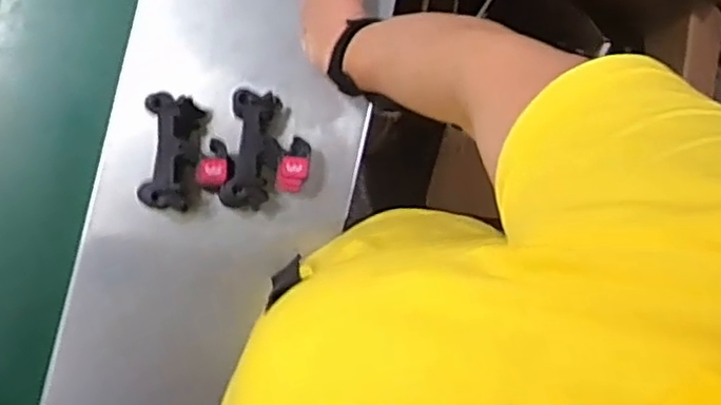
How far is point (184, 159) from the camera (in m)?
0.62
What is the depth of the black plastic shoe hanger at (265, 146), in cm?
65.3
